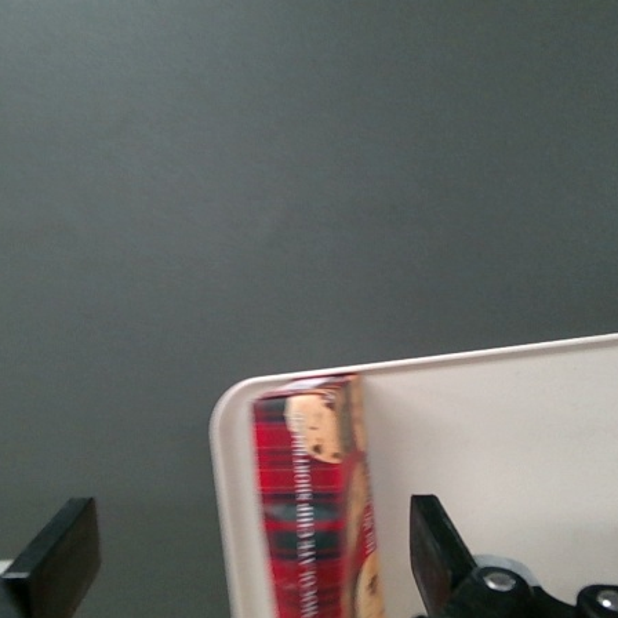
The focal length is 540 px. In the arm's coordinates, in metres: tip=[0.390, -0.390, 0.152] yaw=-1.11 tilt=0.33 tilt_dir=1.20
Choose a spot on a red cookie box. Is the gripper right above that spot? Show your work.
Red cookie box: at (315, 486)
Going straight down, the gripper lands at: (285, 468)
Error right in the picture ≈ 0.011 m
Error up in the picture ≈ -0.007 m
Picture right, in the arm's axes = (cos(yaw), sin(yaw)) = (cos(-1.11), sin(-1.11)) = (0.445, -0.896)
Picture up, in the arm's axes = (-sin(yaw), cos(yaw)) = (0.896, 0.445)
Move = error right × picture right + error up × picture up = 0.011 × (0.445, -0.896) + (-0.007) × (0.896, 0.445) = (-0.001, -0.013) m
New position = tip + move = (0.390, -0.390) + (-0.001, -0.013) = (0.389, -0.403) m
Distance to move = √((-0.001)² + (-0.013)²) = 0.013 m
Lined up (within 0.02 m)? 0.013 < 0.02, so yes
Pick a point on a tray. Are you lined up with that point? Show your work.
Tray: at (571, 457)
Going straight down, the gripper lands at: (285, 468)
Error right in the picture ≈ 0.128 m
Error up in the picture ≈ -0.008 m, after correcting for the viewing angle (in raw pixels, the point is above the landing spot)
Picture right, in the arm's axes = (cos(yaw), sin(yaw)) = (cos(-1.11), sin(-1.11)) = (0.445, -0.896)
Picture up, in the arm's axes = (-sin(yaw), cos(yaw)) = (0.896, 0.445)
Move = error right × picture right + error up × picture up = 0.128 × (0.445, -0.896) + (-0.008) × (0.896, 0.445) = (0.050, -0.118) m
New position = tip + move = (0.390, -0.390) + (0.050, -0.118) = (0.440, -0.508) m
Distance to move = √(0.050² + (-0.118)²) = 0.128 m
Lined up (within 0.02 m)? 0.128 ≥ 0.02, so no
